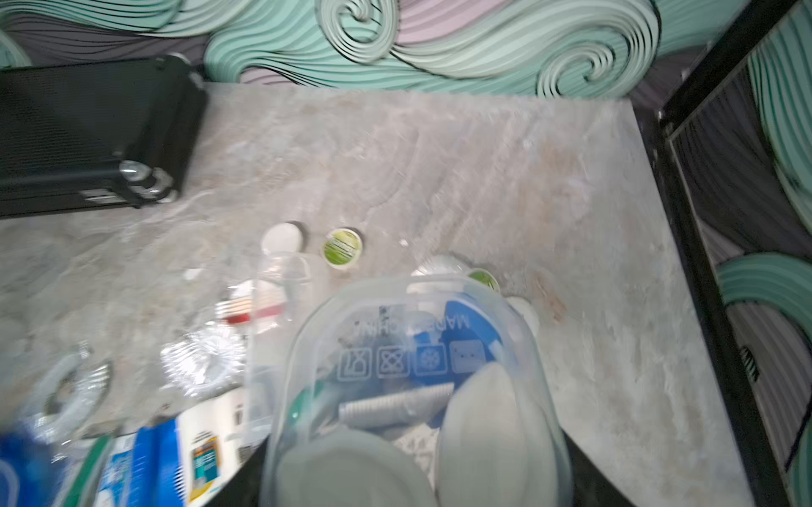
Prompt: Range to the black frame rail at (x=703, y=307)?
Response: Close to 0.32 metres.

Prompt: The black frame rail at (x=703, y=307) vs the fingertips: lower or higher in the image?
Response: The black frame rail at (x=703, y=307) is higher in the image.

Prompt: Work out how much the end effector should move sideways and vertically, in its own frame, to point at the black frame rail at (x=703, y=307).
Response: To line the gripper up with the black frame rail at (x=703, y=307) in its own frame, it should move 0.32 metres to the right and 0.11 metres down.

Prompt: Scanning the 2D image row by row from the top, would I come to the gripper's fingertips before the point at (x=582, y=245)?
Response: No.

